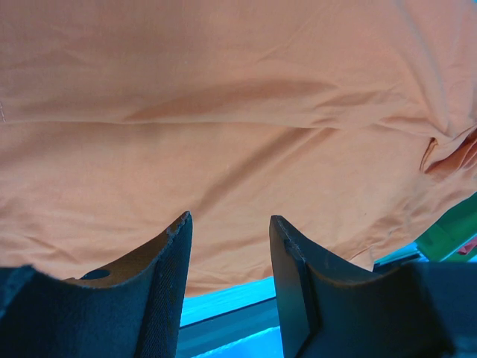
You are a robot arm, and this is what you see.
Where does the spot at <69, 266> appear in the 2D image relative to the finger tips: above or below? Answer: The spot at <69, 266> appears below the finger tips in the 2D image.
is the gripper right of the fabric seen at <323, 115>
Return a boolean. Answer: false
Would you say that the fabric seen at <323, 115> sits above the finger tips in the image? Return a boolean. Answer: True.
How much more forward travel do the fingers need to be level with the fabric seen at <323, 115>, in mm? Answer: Around 96 mm to go.
